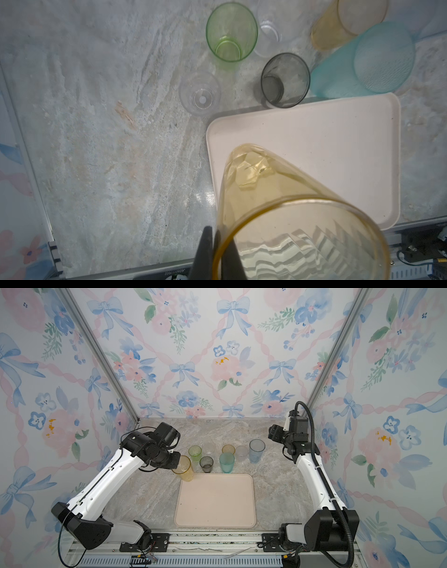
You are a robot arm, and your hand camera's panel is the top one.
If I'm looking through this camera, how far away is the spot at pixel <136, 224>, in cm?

Somewhere near 32.3 centimetres.

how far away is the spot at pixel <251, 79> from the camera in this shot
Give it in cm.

About 30.6 centimetres.

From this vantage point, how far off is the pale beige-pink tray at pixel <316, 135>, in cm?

That's 32.0 centimetres.

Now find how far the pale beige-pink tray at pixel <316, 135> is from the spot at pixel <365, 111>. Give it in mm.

Around 106 millimetres, point to point.

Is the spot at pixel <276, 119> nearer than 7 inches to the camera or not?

no

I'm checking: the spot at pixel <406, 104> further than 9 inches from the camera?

yes

